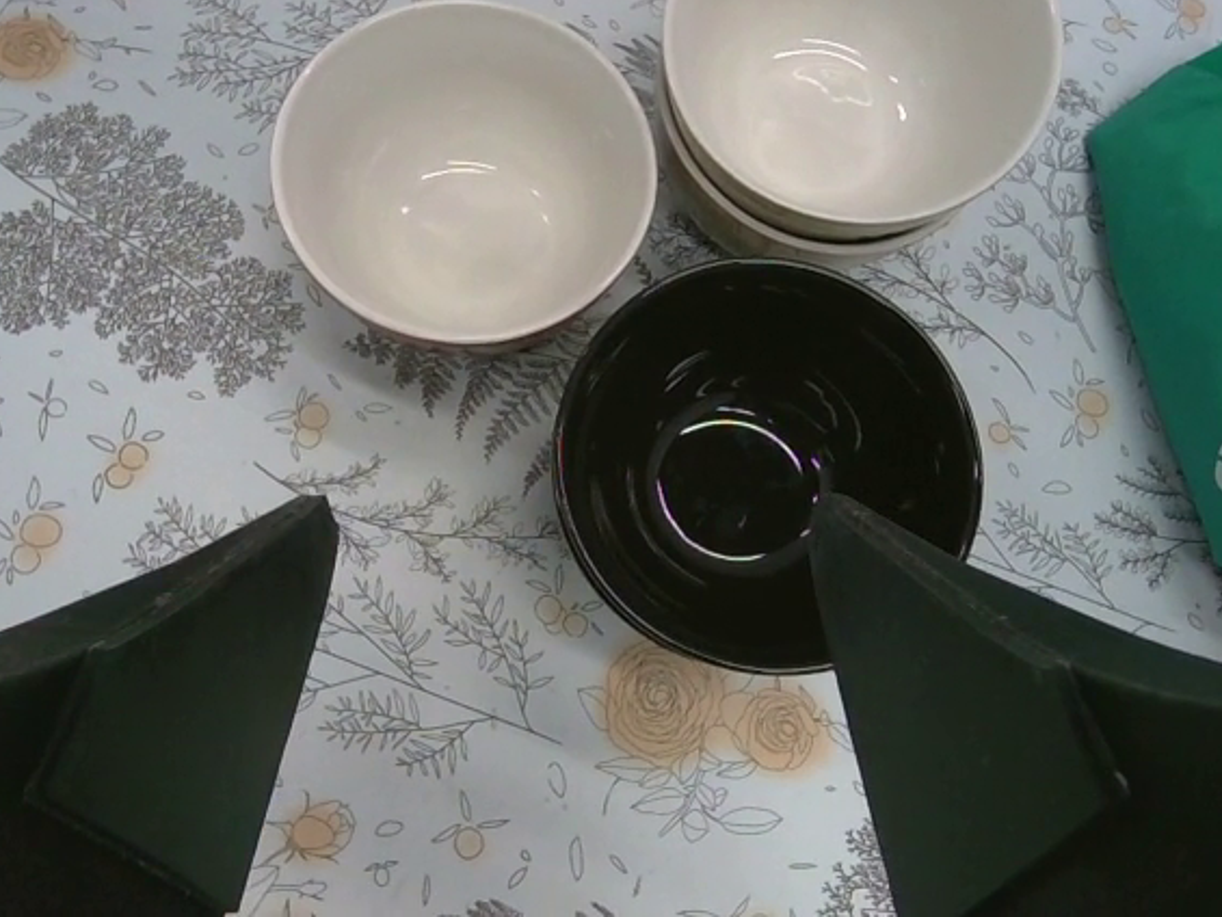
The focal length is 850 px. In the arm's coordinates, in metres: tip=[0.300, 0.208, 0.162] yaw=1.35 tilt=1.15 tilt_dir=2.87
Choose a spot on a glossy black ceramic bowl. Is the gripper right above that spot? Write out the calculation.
Glossy black ceramic bowl: pixel (753, 388)
Spot straight below the gripper: (536, 581)
Gap right in the picture ~ 0.066 m
Gap up in the picture ~ 0.057 m
Picture right, in the arm's axes = (cos(yaw), sin(yaw)) = (cos(1.35), sin(1.35)) = (0.219, 0.976)
Picture up, in the arm's axes = (-sin(yaw), cos(yaw)) = (-0.976, 0.219)
Move = gap right * picture right + gap up * picture up = 0.066 * (0.219, 0.976) + 0.057 * (-0.976, 0.219) = (-0.041, 0.077) m
New position = tip + move = (0.300, 0.208) + (-0.041, 0.077) = (0.259, 0.285) m
Distance to move = sqrt((-0.041)**2 + 0.077**2) = 0.087 m
Lined up (within 0.02 m)? 0.087 >= 0.02, so no
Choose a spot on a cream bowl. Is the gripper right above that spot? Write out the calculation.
Cream bowl: pixel (463, 171)
Spot straight below the gripper: (536, 581)
Gap right in the picture ~ -0.029 m
Gap up in the picture ~ 0.151 m
Picture right, in the arm's axes = (cos(yaw), sin(yaw)) = (cos(1.35), sin(1.35)) = (0.219, 0.976)
Picture up, in the arm's axes = (-sin(yaw), cos(yaw)) = (-0.976, 0.219)
Move = gap right * picture right + gap up * picture up = -0.029 * (0.219, 0.976) + 0.151 * (-0.976, 0.219) = (-0.154, 0.005) m
New position = tip + move = (0.300, 0.208) + (-0.154, 0.005) = (0.146, 0.213) m
Distance to move = sqrt((-0.154)**2 + 0.005**2) = 0.154 m
Lined up (within 0.02 m)? 0.154 >= 0.02, so no
